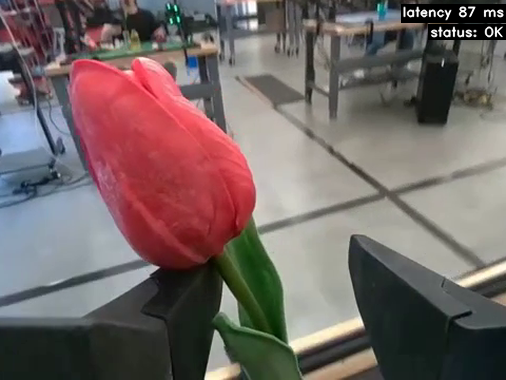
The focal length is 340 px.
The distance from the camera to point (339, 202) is 2.3 m.
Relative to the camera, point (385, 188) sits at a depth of 2.4 m.
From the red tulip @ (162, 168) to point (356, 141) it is 3.2 m.
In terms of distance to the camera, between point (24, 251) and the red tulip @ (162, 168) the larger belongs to point (24, 251).
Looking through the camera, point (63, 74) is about 2.6 m away.
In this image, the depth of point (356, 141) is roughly 3.1 m.
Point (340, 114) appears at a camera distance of 3.6 m.
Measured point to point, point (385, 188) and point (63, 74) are 2.5 m apart.
